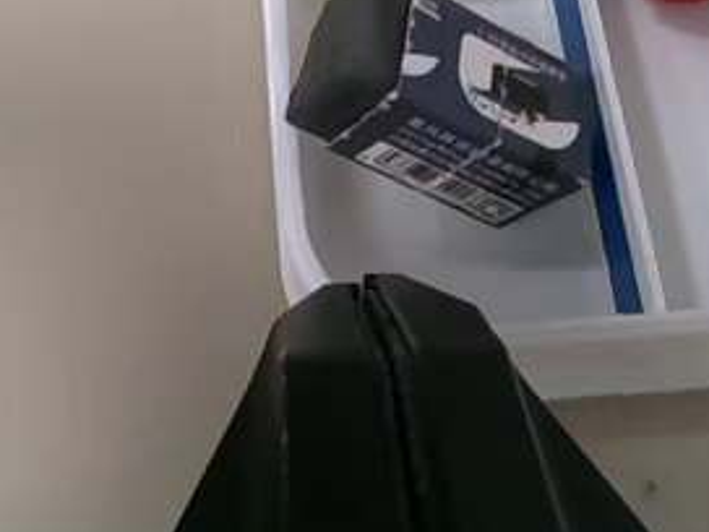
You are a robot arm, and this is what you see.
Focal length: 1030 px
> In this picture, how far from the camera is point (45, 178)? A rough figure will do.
Around 13 cm.
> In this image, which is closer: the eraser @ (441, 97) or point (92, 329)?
Closer: the eraser @ (441, 97)
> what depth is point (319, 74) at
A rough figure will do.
The camera is 11 cm from point (319, 74).
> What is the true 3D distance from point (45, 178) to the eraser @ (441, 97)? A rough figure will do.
My estimate is 6 cm.
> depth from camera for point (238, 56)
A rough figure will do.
That's 14 cm.
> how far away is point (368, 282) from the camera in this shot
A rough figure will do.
That's 10 cm.
